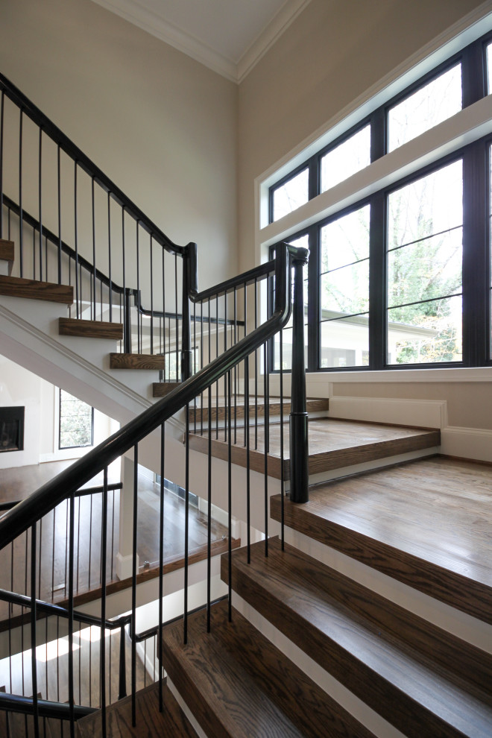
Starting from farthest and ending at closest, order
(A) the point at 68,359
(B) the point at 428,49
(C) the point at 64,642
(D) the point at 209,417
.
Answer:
(C) the point at 64,642
(B) the point at 428,49
(A) the point at 68,359
(D) the point at 209,417

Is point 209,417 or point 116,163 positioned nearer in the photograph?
point 209,417

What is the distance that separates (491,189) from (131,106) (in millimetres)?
3762

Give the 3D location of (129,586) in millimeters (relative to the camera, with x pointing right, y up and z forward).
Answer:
(-1346, -2508, 4062)

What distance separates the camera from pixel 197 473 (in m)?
2.37

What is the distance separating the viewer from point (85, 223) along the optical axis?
3.55m

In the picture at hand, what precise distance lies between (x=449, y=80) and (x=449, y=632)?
3.52m

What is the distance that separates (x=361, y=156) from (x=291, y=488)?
3.22 metres

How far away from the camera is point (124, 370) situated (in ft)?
7.76

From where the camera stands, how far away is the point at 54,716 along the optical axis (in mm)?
1608

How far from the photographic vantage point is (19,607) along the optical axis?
3461 millimetres

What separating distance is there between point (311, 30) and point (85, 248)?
3291 millimetres

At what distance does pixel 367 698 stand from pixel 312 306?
3235 millimetres

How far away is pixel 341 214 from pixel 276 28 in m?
2.51

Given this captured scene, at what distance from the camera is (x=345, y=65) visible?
332 centimetres

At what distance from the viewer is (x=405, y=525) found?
4.18ft

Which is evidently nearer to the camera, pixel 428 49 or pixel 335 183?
pixel 428 49

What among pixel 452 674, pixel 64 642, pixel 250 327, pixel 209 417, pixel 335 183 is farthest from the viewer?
pixel 64 642

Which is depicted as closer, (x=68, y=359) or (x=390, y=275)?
(x=68, y=359)

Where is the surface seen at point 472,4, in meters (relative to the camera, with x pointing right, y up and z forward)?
(1.56, 2.52, 2.43)

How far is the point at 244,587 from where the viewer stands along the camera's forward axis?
4.42ft

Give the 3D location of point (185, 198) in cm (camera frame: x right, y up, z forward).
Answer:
(-73, 208, 429)

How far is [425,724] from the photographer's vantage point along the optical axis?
0.82m
